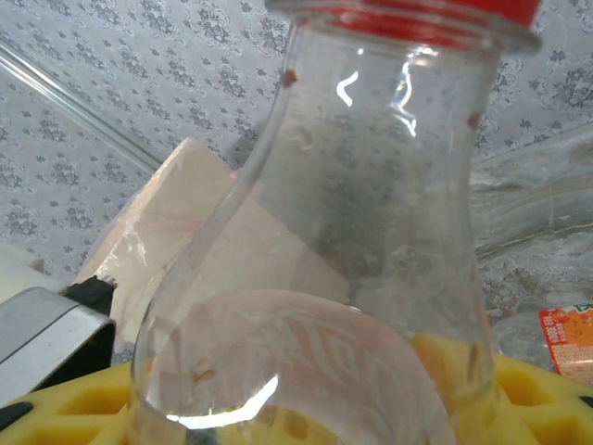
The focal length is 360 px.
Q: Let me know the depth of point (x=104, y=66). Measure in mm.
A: That's 605 mm.
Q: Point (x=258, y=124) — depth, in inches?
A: 23.3 in.
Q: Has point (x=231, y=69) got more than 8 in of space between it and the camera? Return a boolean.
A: True
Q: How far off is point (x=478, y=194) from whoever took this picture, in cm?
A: It's about 44.6 cm away.
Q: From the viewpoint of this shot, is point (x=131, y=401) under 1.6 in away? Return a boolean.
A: False
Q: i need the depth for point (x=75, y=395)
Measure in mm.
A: Somewhere near 65 mm.
